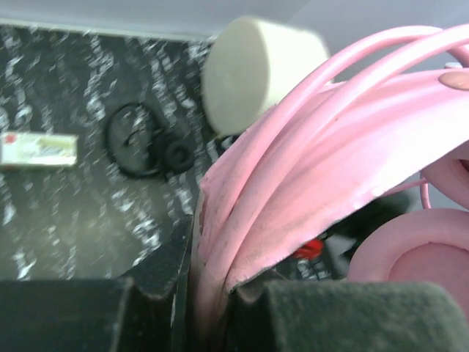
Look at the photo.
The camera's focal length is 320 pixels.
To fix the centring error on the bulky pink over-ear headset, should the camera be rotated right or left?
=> right
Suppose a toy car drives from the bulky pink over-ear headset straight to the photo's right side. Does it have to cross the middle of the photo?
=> no
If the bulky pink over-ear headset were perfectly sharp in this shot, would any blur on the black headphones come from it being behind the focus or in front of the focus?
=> behind the focus
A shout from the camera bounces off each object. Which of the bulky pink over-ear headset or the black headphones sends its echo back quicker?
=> the bulky pink over-ear headset
